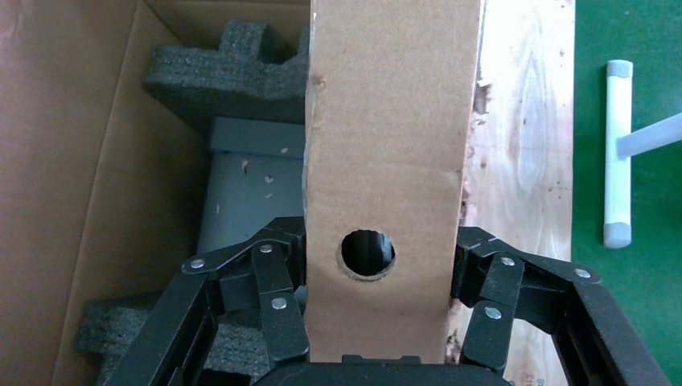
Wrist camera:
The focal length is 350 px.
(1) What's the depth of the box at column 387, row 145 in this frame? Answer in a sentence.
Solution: The z-distance from the camera to the box at column 387, row 145 is 114 mm.
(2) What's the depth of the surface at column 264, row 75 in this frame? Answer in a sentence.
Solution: The z-distance from the camera to the surface at column 264, row 75 is 336 mm.
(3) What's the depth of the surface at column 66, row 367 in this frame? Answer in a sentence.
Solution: The z-distance from the camera to the surface at column 66, row 367 is 302 mm.
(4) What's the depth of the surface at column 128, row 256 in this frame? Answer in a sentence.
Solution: The z-distance from the camera to the surface at column 128, row 256 is 360 mm.
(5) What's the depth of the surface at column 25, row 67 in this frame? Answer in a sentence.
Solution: The z-distance from the camera to the surface at column 25, row 67 is 242 mm.
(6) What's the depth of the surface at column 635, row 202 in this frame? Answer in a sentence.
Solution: The z-distance from the camera to the surface at column 635, row 202 is 932 mm.
